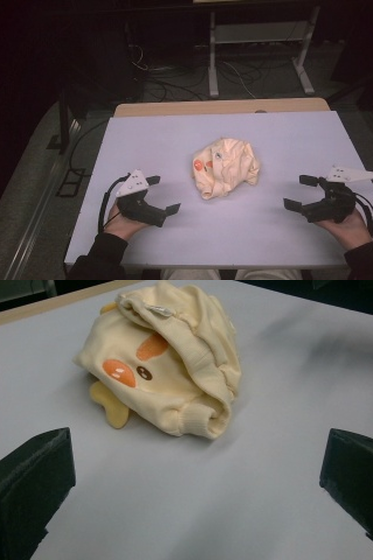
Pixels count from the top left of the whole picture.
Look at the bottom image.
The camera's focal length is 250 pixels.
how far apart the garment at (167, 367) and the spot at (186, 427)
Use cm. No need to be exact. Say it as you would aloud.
six centimetres
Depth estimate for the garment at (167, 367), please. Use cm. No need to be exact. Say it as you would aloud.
twenty-three centimetres
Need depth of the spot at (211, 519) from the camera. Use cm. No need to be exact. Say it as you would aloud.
seventeen centimetres
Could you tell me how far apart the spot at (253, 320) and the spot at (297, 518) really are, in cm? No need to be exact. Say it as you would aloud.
thirty-four centimetres
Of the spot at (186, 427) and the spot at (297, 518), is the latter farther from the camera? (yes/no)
no
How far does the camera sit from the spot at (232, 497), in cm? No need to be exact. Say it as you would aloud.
nineteen centimetres
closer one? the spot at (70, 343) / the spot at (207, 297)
the spot at (207, 297)
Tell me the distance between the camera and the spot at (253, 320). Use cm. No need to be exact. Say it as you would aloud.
forty-two centimetres
